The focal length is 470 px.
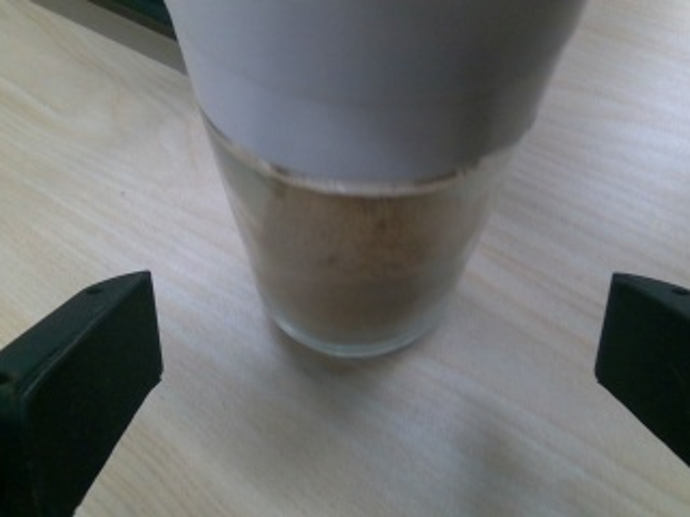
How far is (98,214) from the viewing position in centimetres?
14.0

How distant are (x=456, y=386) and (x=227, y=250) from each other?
7.3 cm

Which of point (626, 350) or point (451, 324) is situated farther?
point (451, 324)

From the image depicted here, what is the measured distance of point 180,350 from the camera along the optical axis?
119 mm

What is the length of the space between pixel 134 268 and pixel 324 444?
7.2 cm

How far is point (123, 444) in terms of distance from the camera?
107 millimetres

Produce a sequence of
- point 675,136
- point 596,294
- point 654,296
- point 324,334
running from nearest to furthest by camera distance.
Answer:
point 654,296 → point 324,334 → point 596,294 → point 675,136

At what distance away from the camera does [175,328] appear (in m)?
0.122

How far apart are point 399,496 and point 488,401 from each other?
1.22 inches

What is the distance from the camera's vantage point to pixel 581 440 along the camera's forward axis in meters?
0.111

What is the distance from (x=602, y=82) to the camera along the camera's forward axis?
0.582 ft

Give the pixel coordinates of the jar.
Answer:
(369, 203)

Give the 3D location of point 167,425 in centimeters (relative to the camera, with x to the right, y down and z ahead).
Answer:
(-4.2, 4.0, 10.9)

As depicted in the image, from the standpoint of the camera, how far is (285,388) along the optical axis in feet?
0.377

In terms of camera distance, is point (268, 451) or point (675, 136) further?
point (675, 136)

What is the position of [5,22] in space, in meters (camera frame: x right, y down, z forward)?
(-0.138, -0.096, 0.186)

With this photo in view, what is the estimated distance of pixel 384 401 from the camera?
114 millimetres
